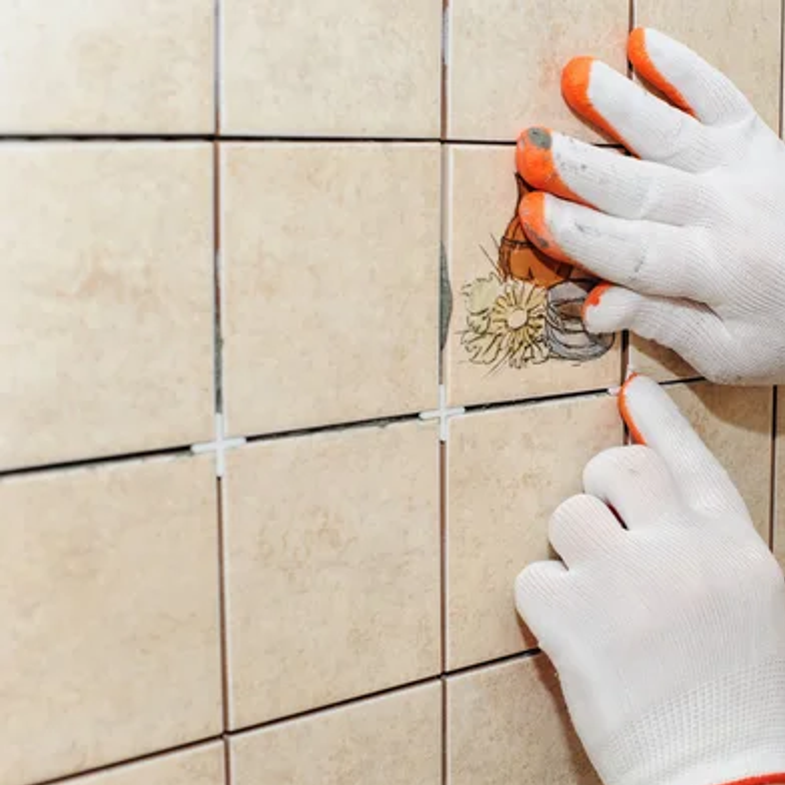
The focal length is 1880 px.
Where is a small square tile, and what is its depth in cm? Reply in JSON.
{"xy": [329, 567], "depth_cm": 72.5}
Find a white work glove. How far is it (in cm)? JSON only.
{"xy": [709, 229], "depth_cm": 76.1}
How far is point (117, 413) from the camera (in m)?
0.67
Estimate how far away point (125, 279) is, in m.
0.66
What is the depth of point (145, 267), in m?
0.67
